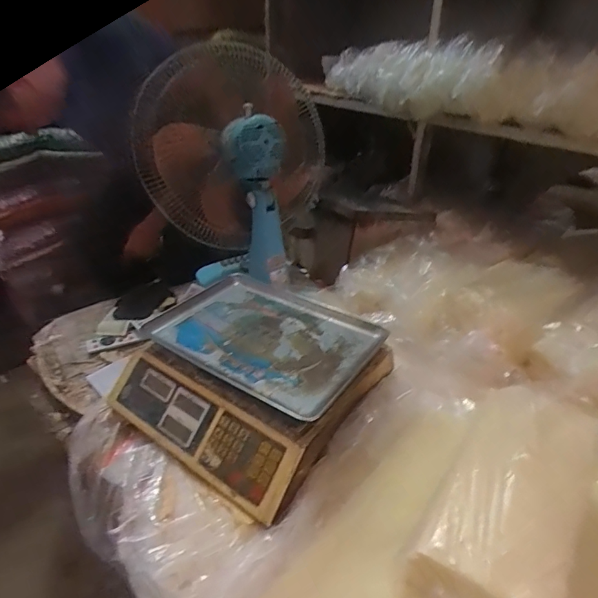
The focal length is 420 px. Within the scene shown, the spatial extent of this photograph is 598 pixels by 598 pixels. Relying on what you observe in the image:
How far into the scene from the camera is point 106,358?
811 mm

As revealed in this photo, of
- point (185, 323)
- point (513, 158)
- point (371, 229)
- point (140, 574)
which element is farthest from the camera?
point (513, 158)

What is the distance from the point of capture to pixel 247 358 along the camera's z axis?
0.624m

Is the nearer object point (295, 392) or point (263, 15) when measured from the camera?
point (295, 392)

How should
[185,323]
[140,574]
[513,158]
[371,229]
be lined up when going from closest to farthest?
[140,574]
[185,323]
[371,229]
[513,158]

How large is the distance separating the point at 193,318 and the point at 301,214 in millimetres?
435

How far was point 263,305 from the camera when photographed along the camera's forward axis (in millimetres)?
753

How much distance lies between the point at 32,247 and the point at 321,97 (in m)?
1.134

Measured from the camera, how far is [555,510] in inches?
15.08

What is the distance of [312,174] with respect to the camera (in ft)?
3.244

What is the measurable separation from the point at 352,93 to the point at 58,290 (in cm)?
127.2

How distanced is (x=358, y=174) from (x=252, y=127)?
883mm

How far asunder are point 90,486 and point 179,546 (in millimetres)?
185

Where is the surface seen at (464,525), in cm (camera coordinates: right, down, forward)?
(15.4, 21.1, 39.0)

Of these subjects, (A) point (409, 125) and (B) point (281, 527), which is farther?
(A) point (409, 125)

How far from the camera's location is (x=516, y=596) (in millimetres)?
349

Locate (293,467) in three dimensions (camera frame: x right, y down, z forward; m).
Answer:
(-0.007, 0.203, 0.508)

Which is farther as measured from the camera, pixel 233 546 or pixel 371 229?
pixel 371 229

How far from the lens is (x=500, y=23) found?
103.1cm

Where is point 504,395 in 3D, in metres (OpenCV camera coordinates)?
(0.256, 0.120, 0.523)

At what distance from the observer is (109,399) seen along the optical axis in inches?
26.12

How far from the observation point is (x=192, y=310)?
0.728 m

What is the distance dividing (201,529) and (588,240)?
105.4 cm
